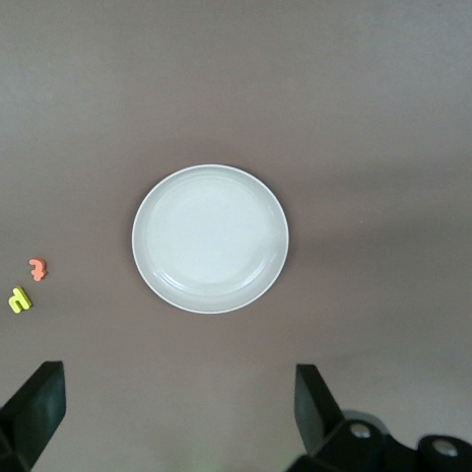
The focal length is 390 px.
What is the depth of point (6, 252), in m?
0.52
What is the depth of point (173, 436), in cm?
61.2
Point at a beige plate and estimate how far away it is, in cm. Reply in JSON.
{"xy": [210, 239], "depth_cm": 51.8}
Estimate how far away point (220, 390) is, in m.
0.59
